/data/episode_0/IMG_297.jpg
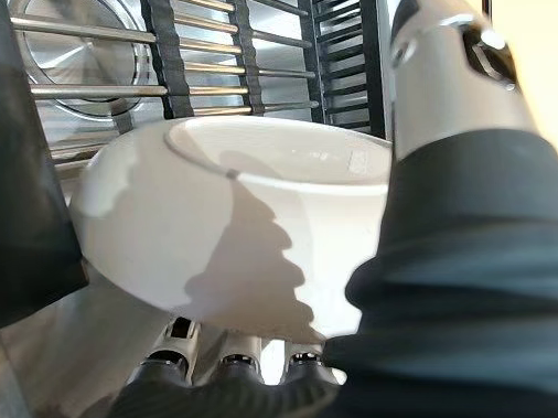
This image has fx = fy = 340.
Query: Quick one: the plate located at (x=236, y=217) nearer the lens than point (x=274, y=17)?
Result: yep
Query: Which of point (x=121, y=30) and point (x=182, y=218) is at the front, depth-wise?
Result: point (x=182, y=218)
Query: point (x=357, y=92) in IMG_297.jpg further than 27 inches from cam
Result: nope
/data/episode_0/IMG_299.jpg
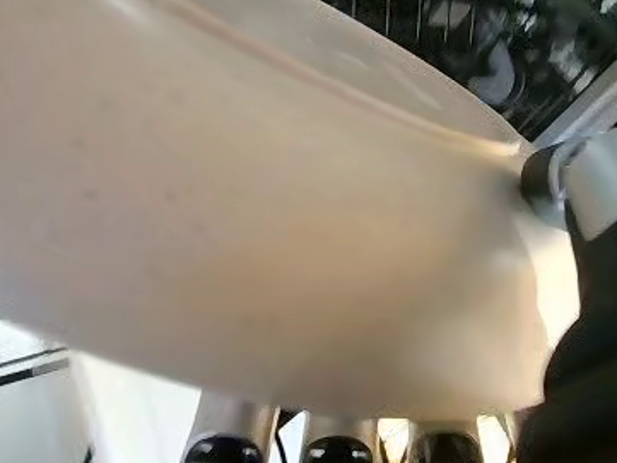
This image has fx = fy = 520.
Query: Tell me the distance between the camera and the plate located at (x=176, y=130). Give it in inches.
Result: 3.1 inches
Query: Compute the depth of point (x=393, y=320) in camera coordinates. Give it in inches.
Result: 3.5 inches
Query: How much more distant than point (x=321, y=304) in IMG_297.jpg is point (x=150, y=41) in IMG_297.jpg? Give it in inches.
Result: 5.0 inches
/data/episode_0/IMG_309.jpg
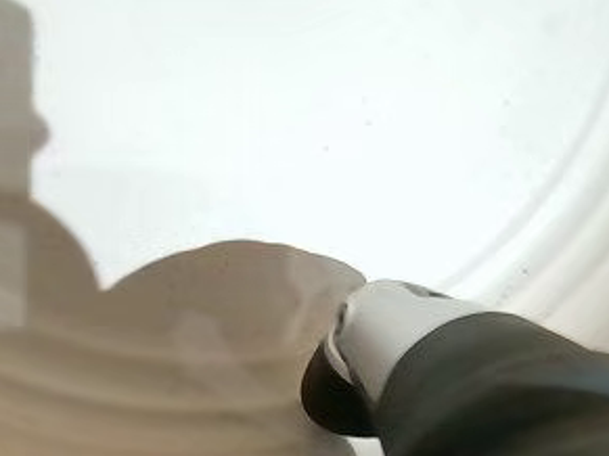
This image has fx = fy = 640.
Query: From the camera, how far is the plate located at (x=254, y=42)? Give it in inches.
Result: 5.1 inches
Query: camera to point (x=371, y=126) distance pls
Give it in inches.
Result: 5.3 inches
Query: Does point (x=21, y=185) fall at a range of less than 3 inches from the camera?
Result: nope
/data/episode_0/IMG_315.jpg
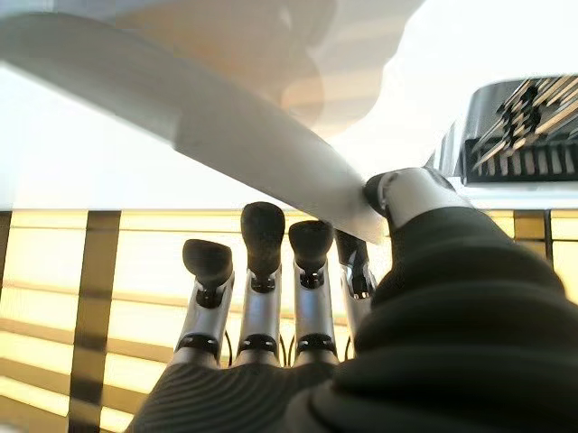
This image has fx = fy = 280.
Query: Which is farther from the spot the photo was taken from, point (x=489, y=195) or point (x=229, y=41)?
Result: point (x=489, y=195)
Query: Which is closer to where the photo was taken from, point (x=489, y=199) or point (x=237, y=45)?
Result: point (x=237, y=45)
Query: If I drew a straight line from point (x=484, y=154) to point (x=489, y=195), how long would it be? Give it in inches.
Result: 3.8 inches
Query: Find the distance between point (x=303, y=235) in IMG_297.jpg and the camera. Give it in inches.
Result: 3.4 inches
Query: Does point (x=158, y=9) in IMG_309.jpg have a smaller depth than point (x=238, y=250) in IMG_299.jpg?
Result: nope
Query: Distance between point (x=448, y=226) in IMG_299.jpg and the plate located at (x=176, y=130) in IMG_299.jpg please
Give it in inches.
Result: 1.8 inches
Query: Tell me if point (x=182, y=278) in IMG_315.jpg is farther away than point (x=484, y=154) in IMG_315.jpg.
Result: yep
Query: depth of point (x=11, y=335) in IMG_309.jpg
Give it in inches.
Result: 4.4 inches
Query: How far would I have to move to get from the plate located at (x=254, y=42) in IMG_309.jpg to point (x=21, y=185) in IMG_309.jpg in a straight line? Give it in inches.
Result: 2.1 inches
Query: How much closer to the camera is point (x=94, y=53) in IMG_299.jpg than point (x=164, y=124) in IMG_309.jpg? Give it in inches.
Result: 1.8 inches
